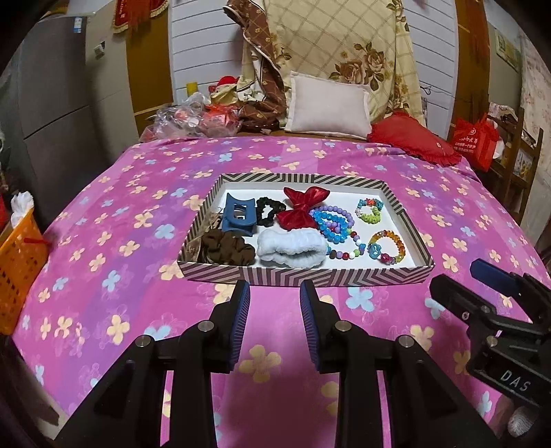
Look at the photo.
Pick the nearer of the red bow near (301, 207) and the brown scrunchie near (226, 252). brown scrunchie
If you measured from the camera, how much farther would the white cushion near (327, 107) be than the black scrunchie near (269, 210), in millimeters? 470
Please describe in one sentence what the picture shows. A box of hair accessories and beaded bracelets rests on a floral-covered bed, with cushions and draped fabric behind it and black gripper fingers in the foreground.
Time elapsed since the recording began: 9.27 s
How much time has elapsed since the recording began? 9.27 seconds
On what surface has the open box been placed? A flower-patterned bedspread
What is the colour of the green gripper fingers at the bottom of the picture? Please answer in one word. Black
